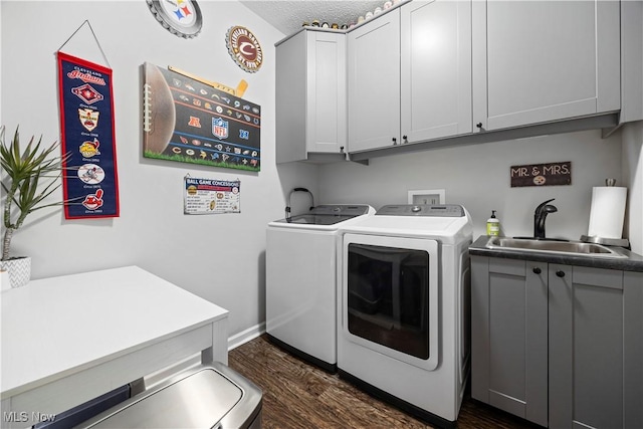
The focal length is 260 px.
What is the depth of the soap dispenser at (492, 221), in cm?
179.1
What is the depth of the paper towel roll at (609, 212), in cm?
140.5
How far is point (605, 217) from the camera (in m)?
1.409
